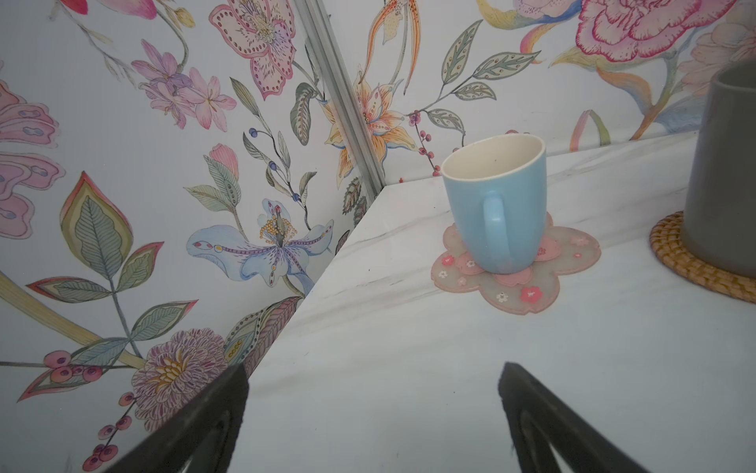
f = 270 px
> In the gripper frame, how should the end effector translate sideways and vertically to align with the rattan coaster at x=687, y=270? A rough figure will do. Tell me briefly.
It's 9 inches right and 1 inch down.
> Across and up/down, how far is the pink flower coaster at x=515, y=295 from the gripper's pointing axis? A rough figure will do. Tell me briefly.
Move the gripper 5 inches right and 3 inches down.
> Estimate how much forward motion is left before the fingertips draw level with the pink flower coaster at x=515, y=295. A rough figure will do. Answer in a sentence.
Measured along the approach axis, the fingertips are short of the pink flower coaster at x=515, y=295 by 5 inches.
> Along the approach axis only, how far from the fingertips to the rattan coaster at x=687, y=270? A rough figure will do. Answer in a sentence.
The approach-axis offset between the TCP and the rattan coaster at x=687, y=270 is 4 inches.
